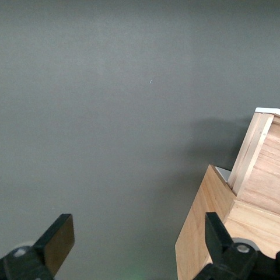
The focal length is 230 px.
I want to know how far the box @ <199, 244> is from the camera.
45.6cm.
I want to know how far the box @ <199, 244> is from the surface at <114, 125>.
33.7cm.
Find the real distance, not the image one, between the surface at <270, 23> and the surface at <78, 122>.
50.5cm.
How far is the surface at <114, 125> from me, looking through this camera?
57.4cm.
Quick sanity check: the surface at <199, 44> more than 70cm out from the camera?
No.
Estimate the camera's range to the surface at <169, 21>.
50.9cm.
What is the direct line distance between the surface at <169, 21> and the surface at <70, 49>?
23.8cm.
